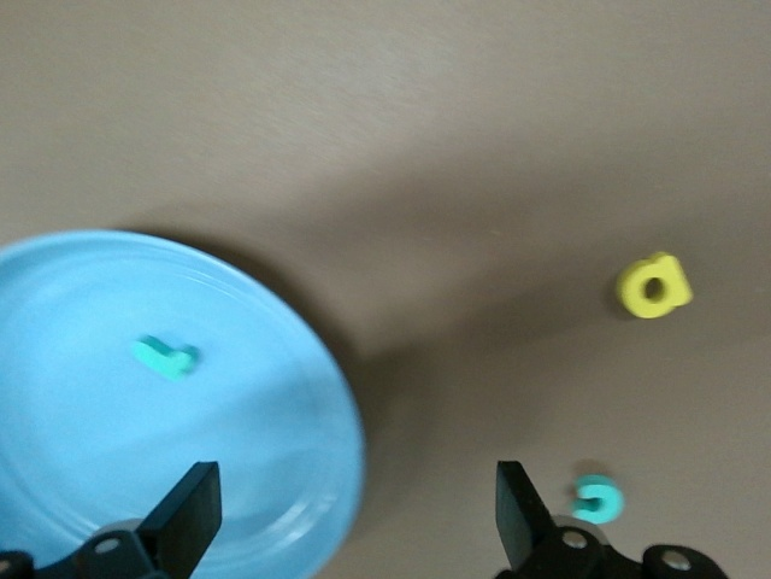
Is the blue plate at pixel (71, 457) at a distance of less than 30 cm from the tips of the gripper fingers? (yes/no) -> Yes
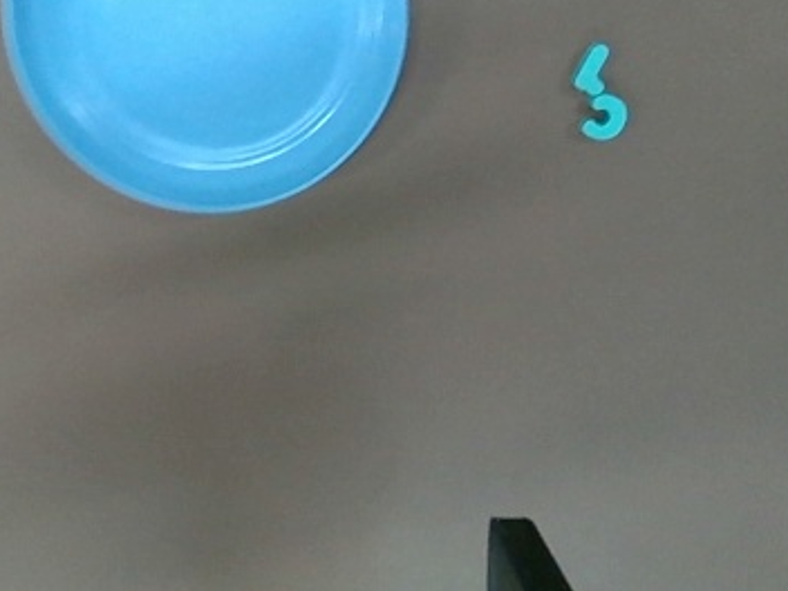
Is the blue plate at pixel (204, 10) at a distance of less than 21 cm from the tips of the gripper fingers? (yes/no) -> No
